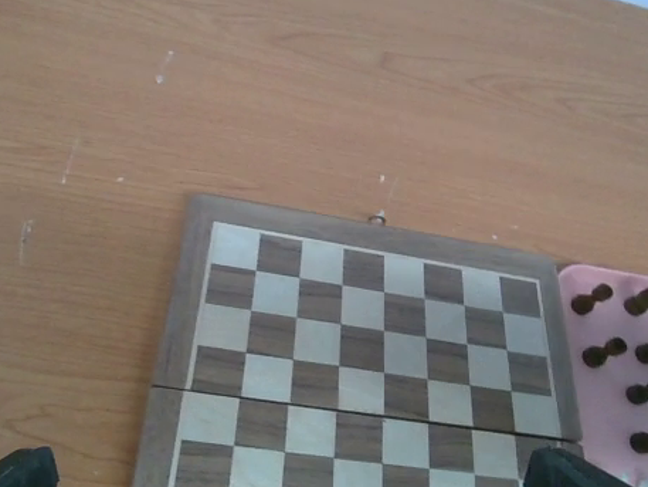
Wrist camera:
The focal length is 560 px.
Give me the depth of pixel [424, 264].
Answer:
From the lens, pixel [424, 264] is about 16.4 inches away.
distance from camera to pixel [104, 70]?
Answer:
From the lens, pixel [104, 70] is about 18.2 inches away.
For the log: distance between pixel [306, 480] and pixel [104, 70]?
Answer:
Between pixel [306, 480] and pixel [104, 70], the distance is 14.3 inches.
